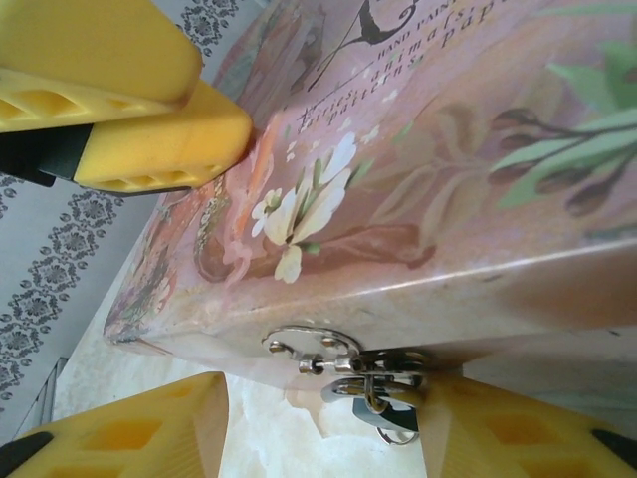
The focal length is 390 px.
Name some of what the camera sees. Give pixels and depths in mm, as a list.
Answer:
- latch (311, 349): 78 mm

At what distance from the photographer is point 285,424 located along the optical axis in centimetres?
18.0

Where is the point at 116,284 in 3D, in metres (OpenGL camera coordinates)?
(-0.297, -0.060, -0.573)

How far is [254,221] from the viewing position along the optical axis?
3.70 inches

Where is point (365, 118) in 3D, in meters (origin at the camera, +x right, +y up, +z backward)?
(0.009, 0.025, -0.077)

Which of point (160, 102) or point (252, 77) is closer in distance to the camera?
point (160, 102)

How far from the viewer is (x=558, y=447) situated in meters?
0.06

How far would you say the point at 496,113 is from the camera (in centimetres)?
5.1

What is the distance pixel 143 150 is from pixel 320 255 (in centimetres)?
9.1

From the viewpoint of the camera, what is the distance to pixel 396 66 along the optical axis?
0.08m

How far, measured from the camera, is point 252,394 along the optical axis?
0.21m

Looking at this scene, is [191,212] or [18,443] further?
[191,212]

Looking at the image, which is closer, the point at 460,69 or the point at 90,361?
the point at 460,69

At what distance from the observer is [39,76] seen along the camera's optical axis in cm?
7.3

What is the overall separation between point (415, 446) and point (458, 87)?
0.12 meters

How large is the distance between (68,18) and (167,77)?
2.0 centimetres

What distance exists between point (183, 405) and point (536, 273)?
0.06m

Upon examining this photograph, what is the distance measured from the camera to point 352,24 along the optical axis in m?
0.10
